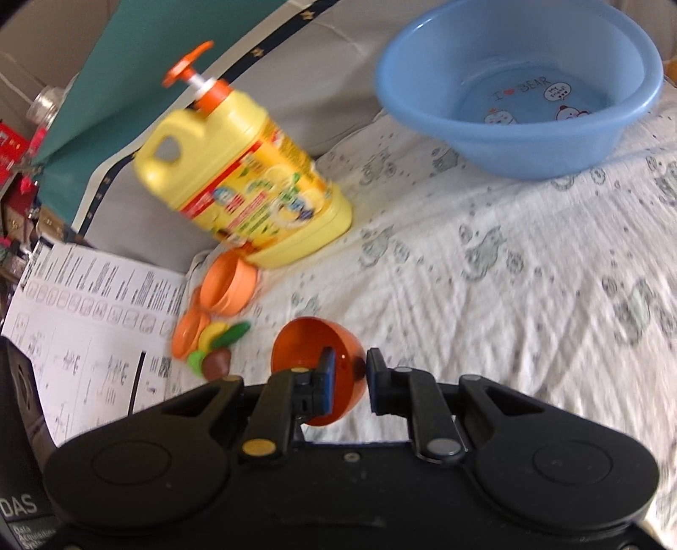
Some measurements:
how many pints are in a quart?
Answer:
2 pints
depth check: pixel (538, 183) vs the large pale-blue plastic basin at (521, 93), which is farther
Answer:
It's the large pale-blue plastic basin at (521, 93).
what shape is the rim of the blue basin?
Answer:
it's round.
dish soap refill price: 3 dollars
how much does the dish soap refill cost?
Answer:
the dish soap refill costs 3 dollars.
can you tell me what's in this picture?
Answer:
a black gripper is at an orange cup or bowl on a patterned white cloth, with a yellow pump bottle, a blue basin, some small colorful toy-like pieces and a printed sheet of paper around it.
